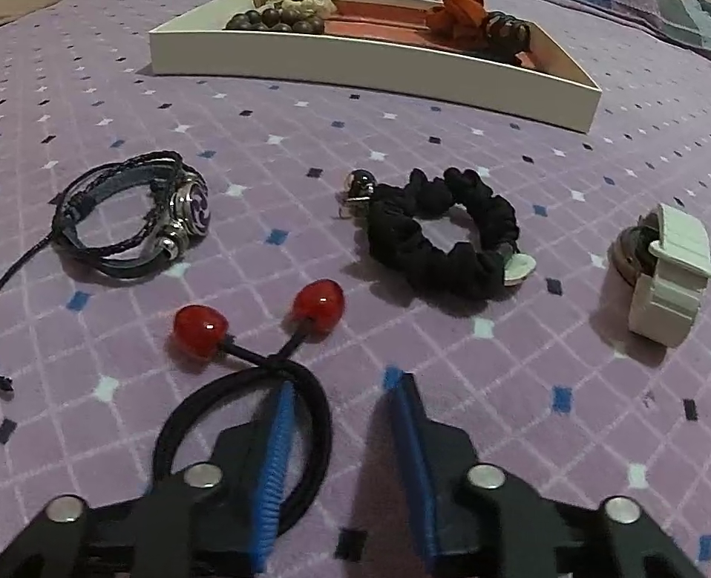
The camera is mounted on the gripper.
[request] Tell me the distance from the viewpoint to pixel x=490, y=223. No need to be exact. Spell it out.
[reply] seventeen centimetres
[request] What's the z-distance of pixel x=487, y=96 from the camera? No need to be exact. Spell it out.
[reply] twenty-eight centimetres
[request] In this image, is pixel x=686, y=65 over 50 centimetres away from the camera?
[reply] yes
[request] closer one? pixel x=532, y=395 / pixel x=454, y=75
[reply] pixel x=532, y=395
